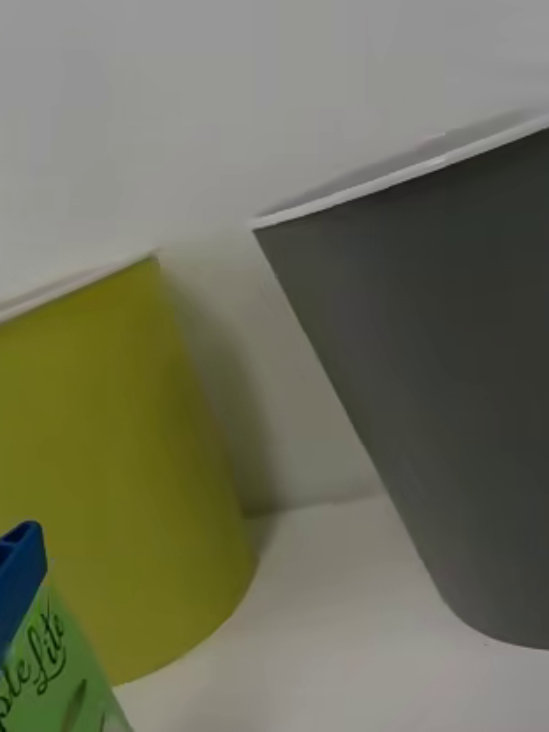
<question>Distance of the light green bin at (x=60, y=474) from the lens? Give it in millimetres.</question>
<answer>Looks like 378 mm.</answer>
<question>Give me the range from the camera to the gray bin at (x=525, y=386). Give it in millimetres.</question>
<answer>Somewhere near 266 mm.</answer>
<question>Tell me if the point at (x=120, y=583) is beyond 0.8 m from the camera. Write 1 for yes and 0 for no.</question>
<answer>0</answer>
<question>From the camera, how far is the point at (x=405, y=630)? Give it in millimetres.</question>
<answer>The depth is 370 mm.</answer>
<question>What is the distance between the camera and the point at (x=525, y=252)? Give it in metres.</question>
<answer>That's 0.244 m.</answer>
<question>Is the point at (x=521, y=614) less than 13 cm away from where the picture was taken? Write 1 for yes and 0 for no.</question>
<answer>0</answer>
